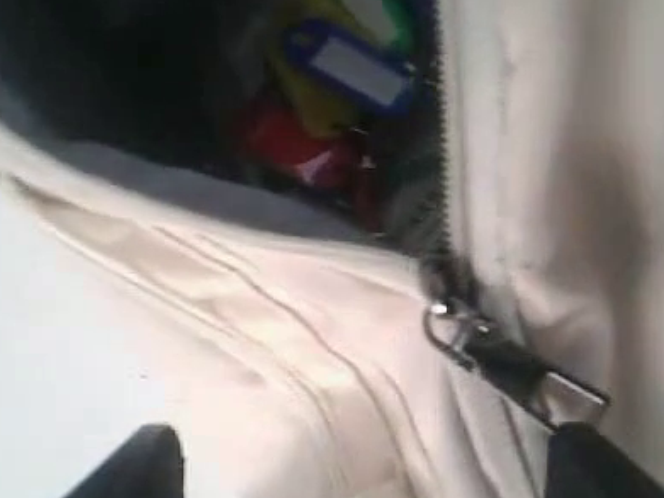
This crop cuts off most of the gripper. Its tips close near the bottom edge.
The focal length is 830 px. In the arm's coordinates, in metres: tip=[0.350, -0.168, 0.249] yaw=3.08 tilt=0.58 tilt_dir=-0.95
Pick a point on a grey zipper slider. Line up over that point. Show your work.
Grey zipper slider: pixel (474, 342)
Spot straight below the gripper: (576, 384)
Offset right in the image: about 0.009 m (as if seen from straight overhead; perspective puts the point's pixel left of the landing spot)
Offset up in the image: about 0.020 m
Image right, in the arm's axes = (cos(yaw), sin(yaw)) = (cos(3.08), sin(3.08)) = (-0.998, 0.062)
Image up, in the arm's axes = (-sin(yaw), cos(yaw)) = (-0.062, -0.998)
Move = offset right * image right + offset up * image up = 0.009 * (-0.998, 0.062) + 0.020 * (-0.062, -0.998) = (-0.010, -0.019) m
Goal = tip + move = (0.350, -0.168) + (-0.010, -0.019) = (0.340, -0.187) m
Length of the move = sqrt((-0.010)^2 + (-0.019)^2) = 0.021 m
Already lined up (within 0.02 m)? 0.021 >= 0.02, so no
